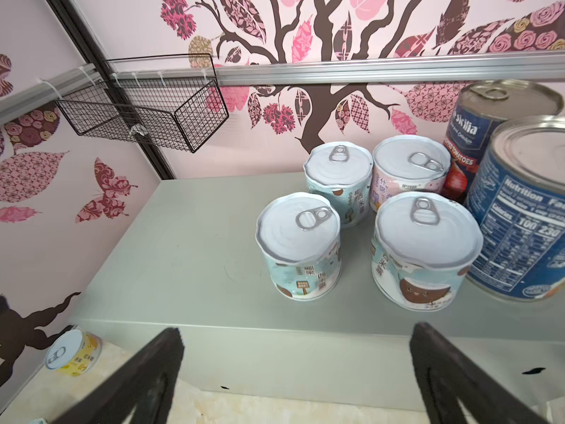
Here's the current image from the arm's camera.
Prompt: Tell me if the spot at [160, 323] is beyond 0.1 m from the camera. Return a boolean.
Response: True

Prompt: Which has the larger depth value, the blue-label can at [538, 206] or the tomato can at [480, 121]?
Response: tomato can

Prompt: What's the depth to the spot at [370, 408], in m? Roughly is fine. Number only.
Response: 0.44

